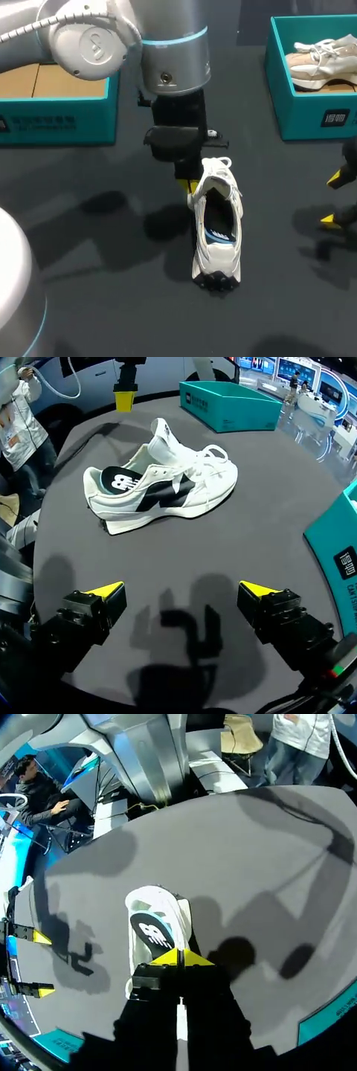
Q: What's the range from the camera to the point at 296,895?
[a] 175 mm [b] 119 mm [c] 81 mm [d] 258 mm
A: [d]
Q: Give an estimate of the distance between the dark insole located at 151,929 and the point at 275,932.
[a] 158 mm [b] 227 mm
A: [b]
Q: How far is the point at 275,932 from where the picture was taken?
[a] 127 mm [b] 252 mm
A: [b]
